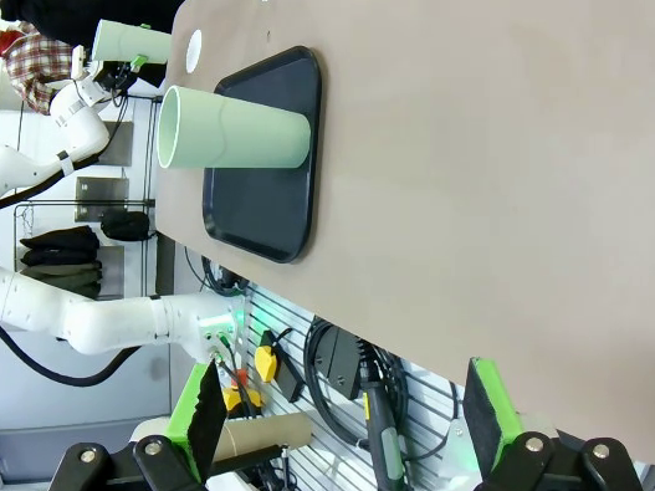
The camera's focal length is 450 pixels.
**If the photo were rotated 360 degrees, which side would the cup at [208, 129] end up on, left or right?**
left

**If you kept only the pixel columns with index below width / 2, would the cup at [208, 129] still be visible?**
yes

